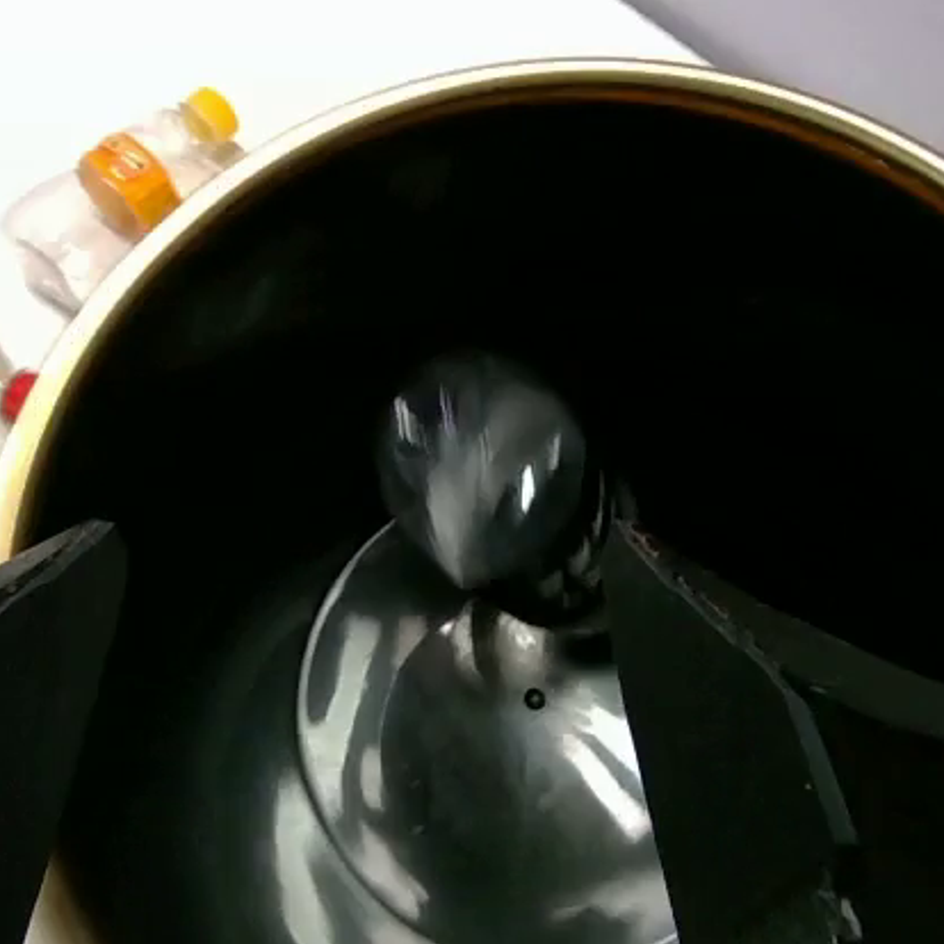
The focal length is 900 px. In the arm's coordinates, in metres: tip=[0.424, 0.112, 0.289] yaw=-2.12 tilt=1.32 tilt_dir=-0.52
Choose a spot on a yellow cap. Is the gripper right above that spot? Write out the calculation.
Yellow cap: at (204, 101)
Where the gripper would land: (447, 738)
Error right in the picture: about -0.131 m
Error up in the picture: about 0.345 m
Picture right, in the arm's axes = (cos(yaw), sin(yaw)) = (cos(-2.12), sin(-2.12)) = (-0.522, -0.853)
Picture up, in the arm's axes = (-sin(yaw), cos(yaw)) = (0.853, -0.522)
Move = error right * picture right + error up * picture up = -0.131 * (-0.522, -0.853) + 0.345 * (0.853, -0.522) = (0.363, -0.068) m
Target = tip + move = (0.424, 0.112) + (0.363, -0.068) = (0.787, 0.044) m
Distance to move = sqrt(0.363^2 + (-0.068)^2) = 0.369 m
Lined up (within 0.02 m)? 0.369 >= 0.02, so no
